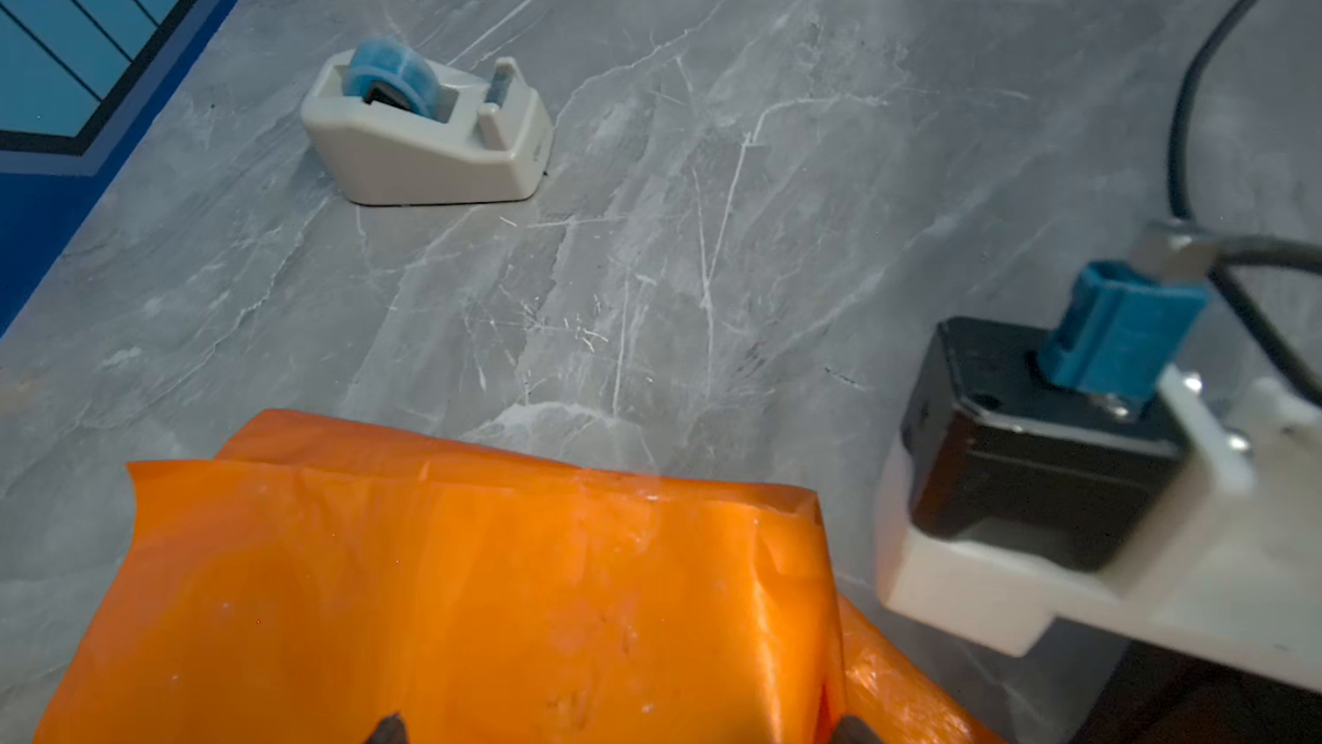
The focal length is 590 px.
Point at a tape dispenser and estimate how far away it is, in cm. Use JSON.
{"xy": [428, 138], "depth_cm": 28.8}
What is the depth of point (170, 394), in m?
0.299
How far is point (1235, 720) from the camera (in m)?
0.114
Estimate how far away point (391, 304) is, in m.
0.296
